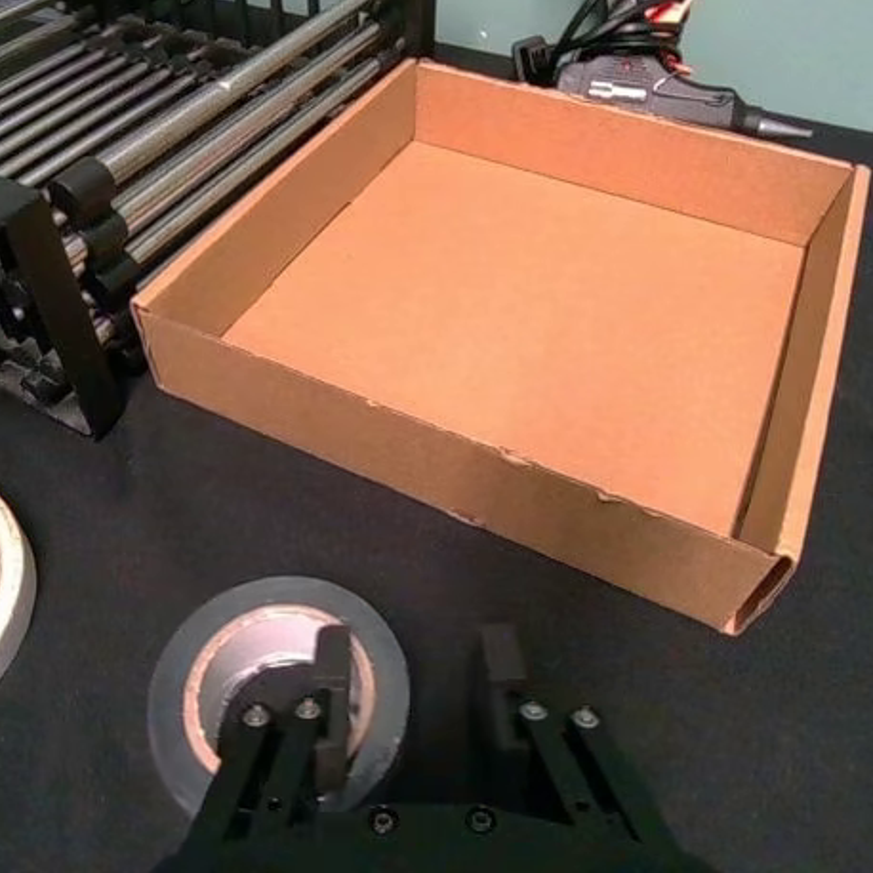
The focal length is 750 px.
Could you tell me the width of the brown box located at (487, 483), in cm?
Around 20.3 centimetres, I'd say.
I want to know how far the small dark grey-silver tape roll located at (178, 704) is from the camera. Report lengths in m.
The depth is 0.181 metres.
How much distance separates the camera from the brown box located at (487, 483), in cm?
Depth: 21.0 centimetres.
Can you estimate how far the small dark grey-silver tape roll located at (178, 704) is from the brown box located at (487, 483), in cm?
9.8 centimetres or so.
